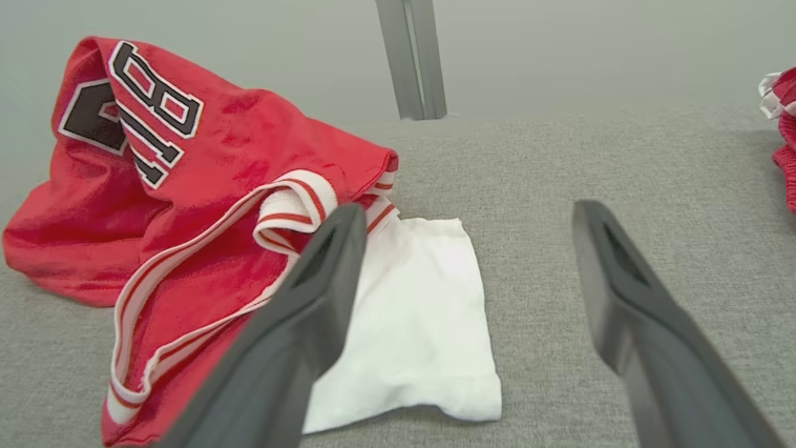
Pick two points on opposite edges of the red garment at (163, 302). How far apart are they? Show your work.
Actual size: about 20.7 cm
Edge pixels: (107, 444), (248, 90)
Size in the image = sqrt((248 - 107)^2 + (444 - 90)^2) = 381 px
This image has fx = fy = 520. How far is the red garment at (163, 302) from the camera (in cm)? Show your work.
Distance = focal length * actual size / size in the image = 520 * 20.7 / 381 = 28.3 cm
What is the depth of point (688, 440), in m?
0.062
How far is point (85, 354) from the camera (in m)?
0.260
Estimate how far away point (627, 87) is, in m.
0.742
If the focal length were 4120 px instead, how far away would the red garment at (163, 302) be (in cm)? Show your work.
Distance = focal length * actual size / size in the image = 4120 * 20.7 / 381 = 223.8 cm
